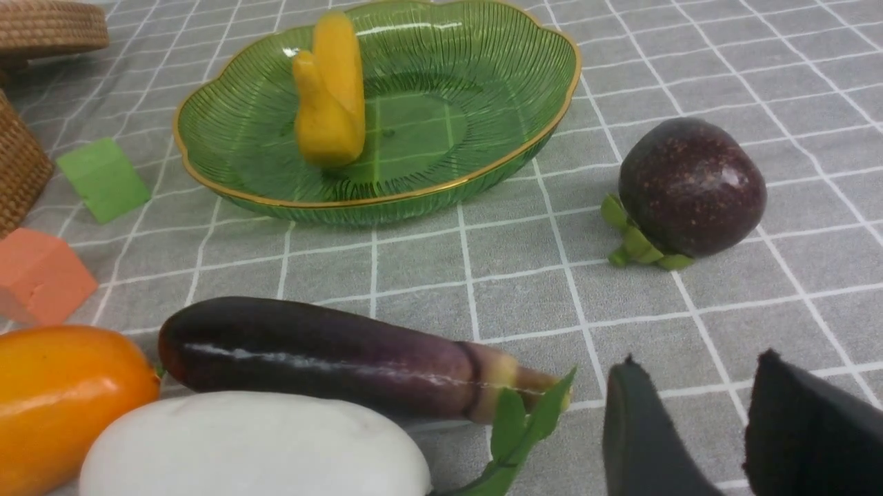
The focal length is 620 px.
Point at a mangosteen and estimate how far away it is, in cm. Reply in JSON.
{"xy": [688, 207], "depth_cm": 26.3}
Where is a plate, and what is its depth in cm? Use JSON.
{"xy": [470, 71], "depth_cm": 45.1}
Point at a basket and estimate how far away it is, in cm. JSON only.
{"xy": [25, 166], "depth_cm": 40.9}
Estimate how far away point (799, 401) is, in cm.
10.0
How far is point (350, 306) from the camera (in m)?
0.31
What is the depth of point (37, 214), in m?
0.40
